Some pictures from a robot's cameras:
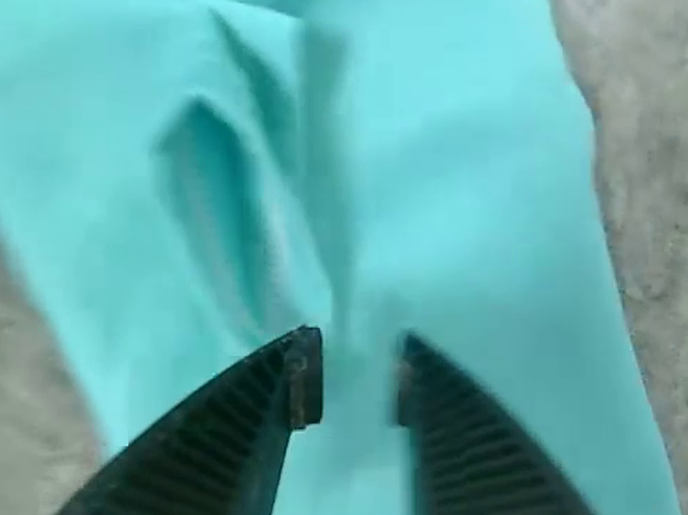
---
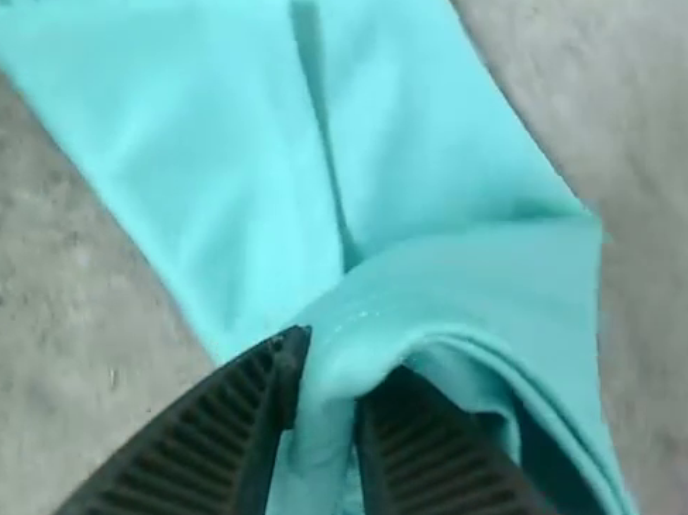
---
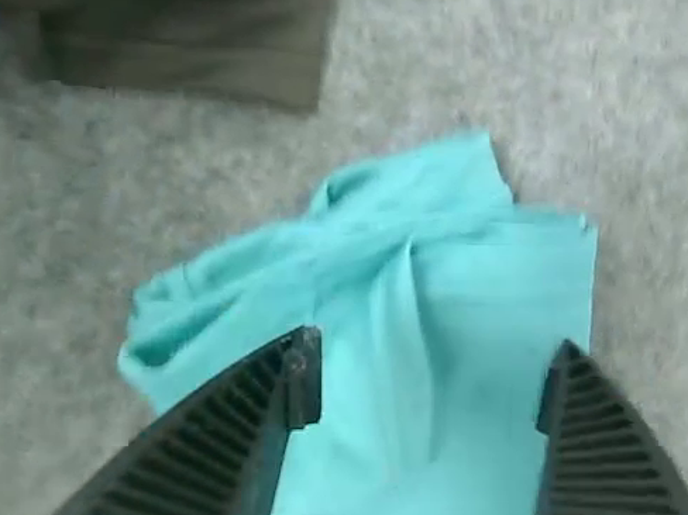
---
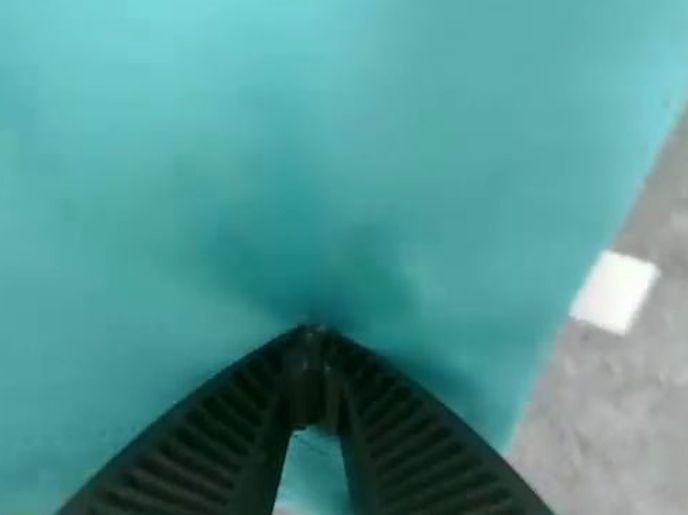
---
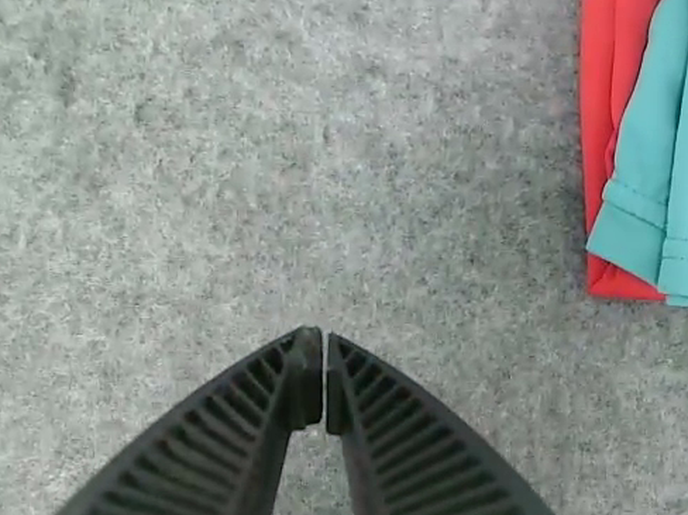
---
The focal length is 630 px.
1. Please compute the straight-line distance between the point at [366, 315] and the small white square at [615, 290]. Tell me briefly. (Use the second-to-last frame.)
About 0.066 m, straight-line.
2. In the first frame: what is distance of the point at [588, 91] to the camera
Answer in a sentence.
It's roughly 0.157 m from the lens.
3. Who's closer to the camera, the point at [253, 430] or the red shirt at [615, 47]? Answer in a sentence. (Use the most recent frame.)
The point at [253, 430] is nearer.
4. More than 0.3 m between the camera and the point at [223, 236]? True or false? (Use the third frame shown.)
false
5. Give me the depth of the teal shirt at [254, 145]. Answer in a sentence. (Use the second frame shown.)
It's about 0.210 m away.
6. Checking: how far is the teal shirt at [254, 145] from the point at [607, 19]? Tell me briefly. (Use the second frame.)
Approximately 0.137 m.
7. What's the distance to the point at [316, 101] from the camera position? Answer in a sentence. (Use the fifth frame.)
It's roughly 0.245 m from the lens.
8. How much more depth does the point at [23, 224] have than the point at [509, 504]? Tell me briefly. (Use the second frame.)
Close to 0.136 m.
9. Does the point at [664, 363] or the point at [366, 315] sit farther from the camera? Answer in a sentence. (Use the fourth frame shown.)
The point at [664, 363] is further.
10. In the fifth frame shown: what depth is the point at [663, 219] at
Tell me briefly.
Around 0.211 m.
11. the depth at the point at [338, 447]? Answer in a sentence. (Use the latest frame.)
I'd say 0.234 m.
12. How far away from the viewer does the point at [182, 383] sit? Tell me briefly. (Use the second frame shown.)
Close to 0.236 m.
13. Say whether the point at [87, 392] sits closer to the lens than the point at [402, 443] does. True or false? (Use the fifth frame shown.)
false
